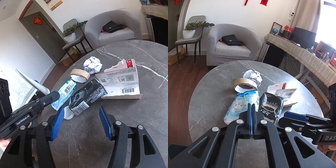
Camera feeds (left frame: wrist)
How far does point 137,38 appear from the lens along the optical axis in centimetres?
66.8

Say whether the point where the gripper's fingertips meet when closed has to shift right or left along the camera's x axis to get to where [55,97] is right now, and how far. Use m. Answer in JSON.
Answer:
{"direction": "left", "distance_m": 0.054}

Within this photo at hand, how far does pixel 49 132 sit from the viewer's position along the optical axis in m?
0.064

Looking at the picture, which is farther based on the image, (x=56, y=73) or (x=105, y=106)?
(x=56, y=73)

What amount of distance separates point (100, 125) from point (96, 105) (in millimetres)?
43

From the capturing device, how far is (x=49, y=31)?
2.018 meters

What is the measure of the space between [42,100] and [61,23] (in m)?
1.789

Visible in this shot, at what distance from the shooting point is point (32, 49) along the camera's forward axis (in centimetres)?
168.0

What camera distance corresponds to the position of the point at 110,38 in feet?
2.586

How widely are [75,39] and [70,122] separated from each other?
1351 millimetres

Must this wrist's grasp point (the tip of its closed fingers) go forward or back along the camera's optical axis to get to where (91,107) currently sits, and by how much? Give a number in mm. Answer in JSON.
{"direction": "forward", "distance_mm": 25}

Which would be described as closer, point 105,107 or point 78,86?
point 105,107

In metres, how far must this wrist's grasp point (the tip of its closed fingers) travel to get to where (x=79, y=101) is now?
0.014

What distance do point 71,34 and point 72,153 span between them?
1.422m

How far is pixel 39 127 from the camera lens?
0.208ft

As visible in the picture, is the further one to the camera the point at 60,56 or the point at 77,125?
the point at 60,56

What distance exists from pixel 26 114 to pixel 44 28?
2.786 meters

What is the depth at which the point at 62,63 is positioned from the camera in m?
2.038

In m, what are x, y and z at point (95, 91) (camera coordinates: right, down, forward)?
(0.018, 0.012, 0.128)

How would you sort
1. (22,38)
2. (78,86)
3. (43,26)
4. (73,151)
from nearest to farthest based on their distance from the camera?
1. (73,151)
2. (78,86)
3. (22,38)
4. (43,26)

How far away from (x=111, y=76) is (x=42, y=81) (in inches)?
84.48

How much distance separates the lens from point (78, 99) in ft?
0.460

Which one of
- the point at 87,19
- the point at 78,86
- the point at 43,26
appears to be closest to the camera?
the point at 78,86

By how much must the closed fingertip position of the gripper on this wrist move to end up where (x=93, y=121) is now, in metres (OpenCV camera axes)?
(0.020, 0.026, 0.001)

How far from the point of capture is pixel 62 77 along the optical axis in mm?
301

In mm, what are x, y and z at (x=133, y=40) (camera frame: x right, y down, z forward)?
(195, -173, 233)

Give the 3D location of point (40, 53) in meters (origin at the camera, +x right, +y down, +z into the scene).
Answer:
(-1.220, -0.898, 1.890)
